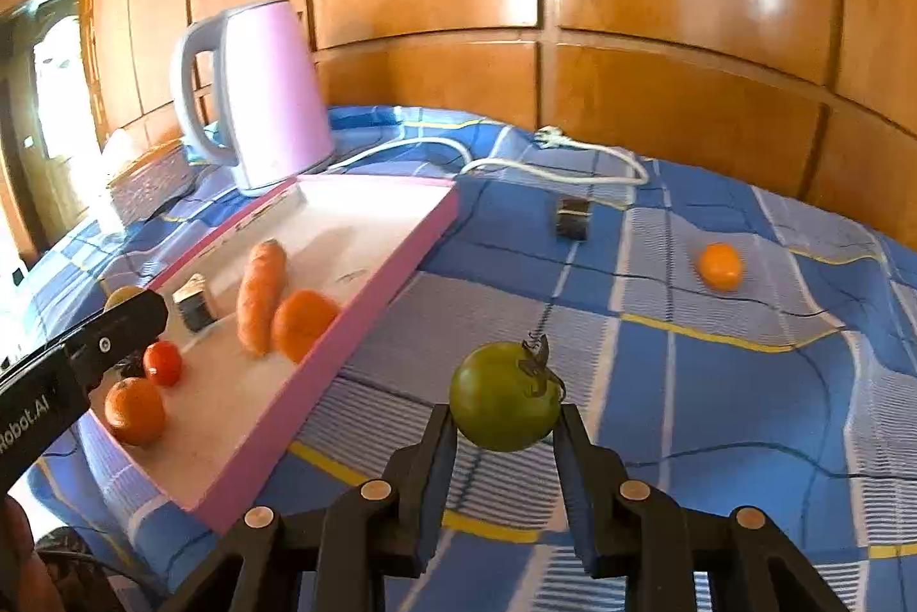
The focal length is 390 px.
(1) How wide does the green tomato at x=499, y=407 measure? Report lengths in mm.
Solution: ~32 millimetres.
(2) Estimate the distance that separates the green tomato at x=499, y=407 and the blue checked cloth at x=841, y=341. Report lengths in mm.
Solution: ~244 millimetres.
